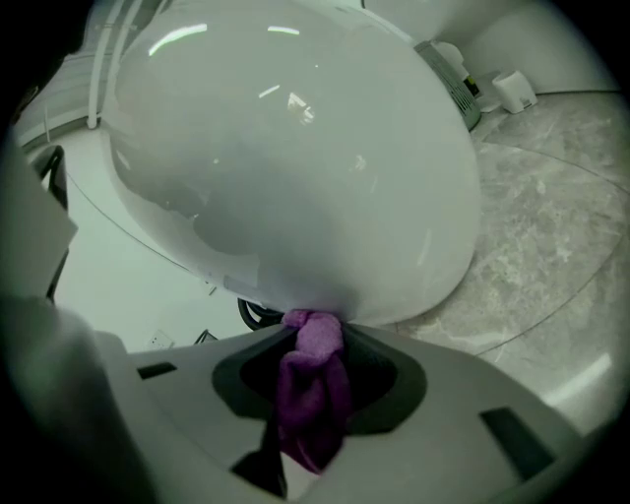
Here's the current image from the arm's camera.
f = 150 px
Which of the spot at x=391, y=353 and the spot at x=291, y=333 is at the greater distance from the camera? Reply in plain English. The spot at x=291, y=333 lies farther out.
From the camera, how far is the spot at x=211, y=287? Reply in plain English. Somewhere near 58.0 centimetres.
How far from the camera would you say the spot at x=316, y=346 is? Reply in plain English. The camera is 8.6 centimetres from the spot at x=316, y=346.
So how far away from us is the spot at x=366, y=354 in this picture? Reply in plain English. That's 7.1 centimetres.
